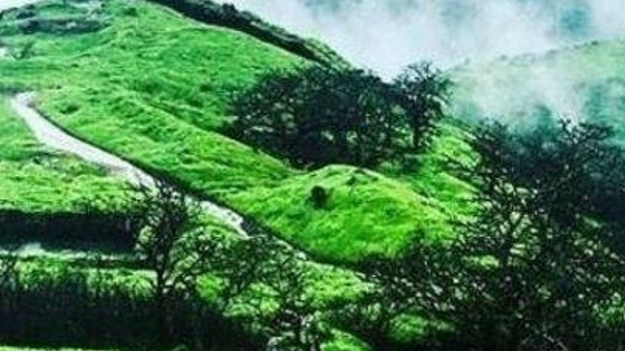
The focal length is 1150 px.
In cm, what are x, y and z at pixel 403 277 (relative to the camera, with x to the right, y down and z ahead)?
(485, 551, 6315)

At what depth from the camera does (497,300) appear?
56.4 metres

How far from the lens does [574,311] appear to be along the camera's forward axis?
63.1 meters

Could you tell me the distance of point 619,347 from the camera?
8090 centimetres

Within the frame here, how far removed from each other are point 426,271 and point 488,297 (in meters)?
3.47

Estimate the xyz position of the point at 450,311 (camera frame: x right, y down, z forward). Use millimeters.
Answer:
(6975, 6882, 59509)

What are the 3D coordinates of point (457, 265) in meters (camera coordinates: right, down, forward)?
(8.78, 5.45, 71.48)

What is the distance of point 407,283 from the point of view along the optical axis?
66525 millimetres

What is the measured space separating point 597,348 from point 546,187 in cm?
2209

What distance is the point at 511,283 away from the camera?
5587 cm

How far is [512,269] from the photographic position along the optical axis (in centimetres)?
5488

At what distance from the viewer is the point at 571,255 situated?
2598 inches

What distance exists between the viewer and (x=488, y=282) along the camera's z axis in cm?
5869

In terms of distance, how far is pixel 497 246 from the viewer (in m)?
57.0
